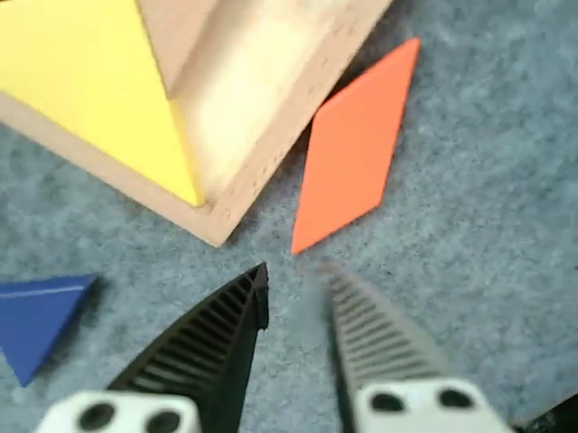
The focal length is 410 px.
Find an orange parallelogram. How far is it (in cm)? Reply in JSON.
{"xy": [356, 125], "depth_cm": 11.9}
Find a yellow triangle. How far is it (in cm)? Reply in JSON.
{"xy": [77, 58], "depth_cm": 11.7}
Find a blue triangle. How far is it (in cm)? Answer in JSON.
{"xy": [37, 308], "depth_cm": 15.2}
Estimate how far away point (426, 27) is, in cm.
11.6
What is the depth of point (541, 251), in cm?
14.2
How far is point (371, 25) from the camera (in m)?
0.11
